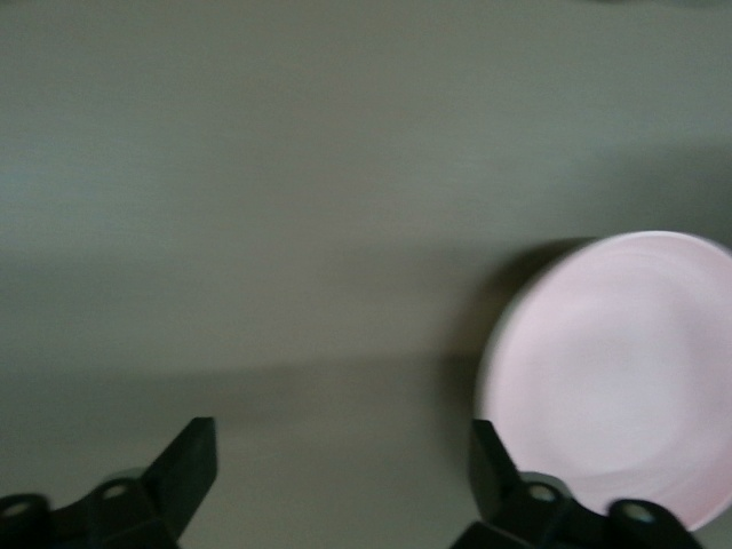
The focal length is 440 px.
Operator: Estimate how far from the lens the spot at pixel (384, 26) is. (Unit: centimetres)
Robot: Its depth is about 25.3 centimetres.
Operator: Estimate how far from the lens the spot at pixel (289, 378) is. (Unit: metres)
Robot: It's roughly 0.269 metres from the lens.
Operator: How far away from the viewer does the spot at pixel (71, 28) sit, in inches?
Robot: That's 9.0 inches.
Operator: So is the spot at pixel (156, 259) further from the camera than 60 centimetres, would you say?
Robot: Nope
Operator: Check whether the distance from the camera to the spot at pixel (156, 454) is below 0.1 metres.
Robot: Nope
